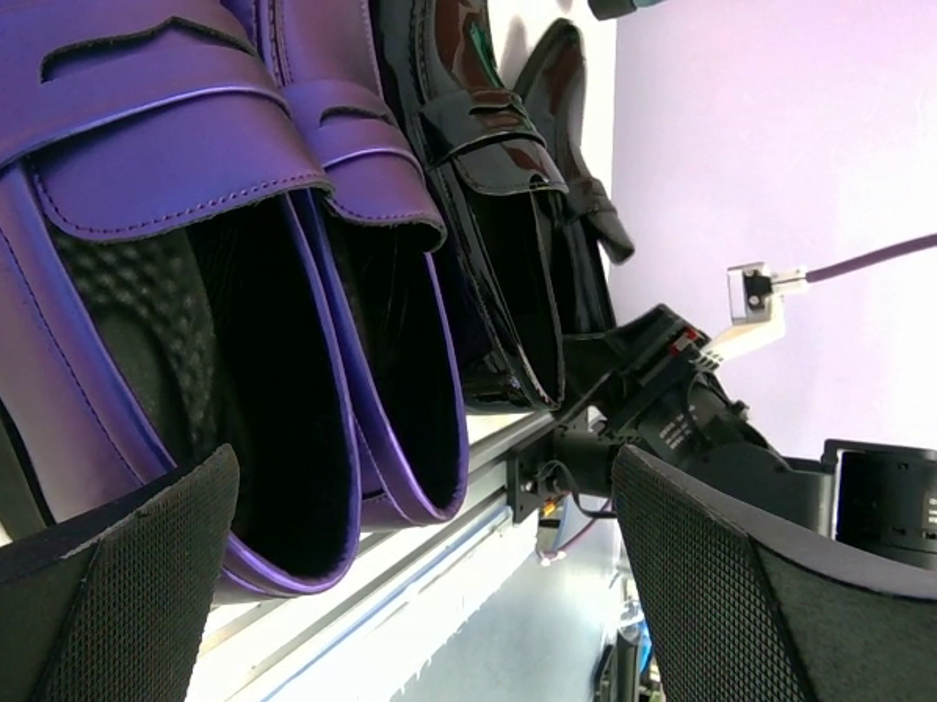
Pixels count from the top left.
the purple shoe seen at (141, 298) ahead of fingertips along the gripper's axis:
7 centimetres
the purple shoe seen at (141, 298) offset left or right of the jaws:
Left: 9 centimetres
